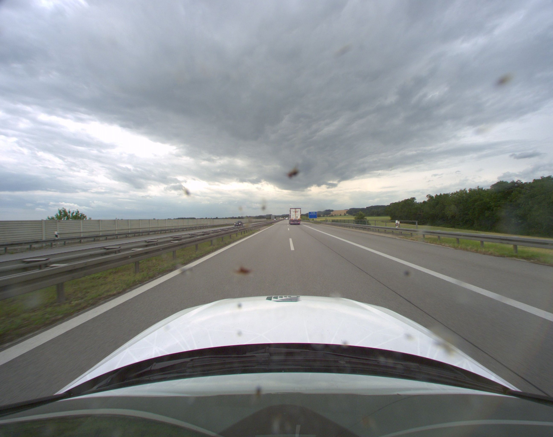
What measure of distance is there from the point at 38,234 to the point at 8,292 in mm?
20625

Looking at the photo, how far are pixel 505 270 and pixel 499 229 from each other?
107 meters

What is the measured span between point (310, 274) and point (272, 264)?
1.69 metres

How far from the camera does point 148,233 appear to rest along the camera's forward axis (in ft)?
96.9

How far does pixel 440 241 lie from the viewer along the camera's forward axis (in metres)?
11.9

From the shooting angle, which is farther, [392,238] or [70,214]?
[70,214]

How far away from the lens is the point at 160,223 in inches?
1282

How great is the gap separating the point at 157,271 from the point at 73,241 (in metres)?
20.3

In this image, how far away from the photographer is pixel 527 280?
16.2ft

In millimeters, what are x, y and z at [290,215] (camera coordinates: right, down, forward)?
(2391, -448, 48398)

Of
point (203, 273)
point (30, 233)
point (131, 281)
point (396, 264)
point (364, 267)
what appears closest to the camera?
point (131, 281)

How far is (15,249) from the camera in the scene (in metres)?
15.2

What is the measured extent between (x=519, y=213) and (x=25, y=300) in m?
107

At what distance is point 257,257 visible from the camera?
8169 millimetres

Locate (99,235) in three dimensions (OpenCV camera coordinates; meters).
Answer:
(-17.82, 1.75, 20.39)

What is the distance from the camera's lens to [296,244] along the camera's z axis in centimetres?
1243

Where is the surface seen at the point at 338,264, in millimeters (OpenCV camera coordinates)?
(1925, 1538, 6870)

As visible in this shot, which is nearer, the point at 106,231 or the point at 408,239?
the point at 408,239

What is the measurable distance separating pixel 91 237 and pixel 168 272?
19829 millimetres

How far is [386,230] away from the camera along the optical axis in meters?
20.6

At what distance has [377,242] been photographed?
528 inches

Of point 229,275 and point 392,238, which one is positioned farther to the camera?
point 392,238

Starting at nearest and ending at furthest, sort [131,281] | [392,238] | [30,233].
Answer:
[131,281], [392,238], [30,233]
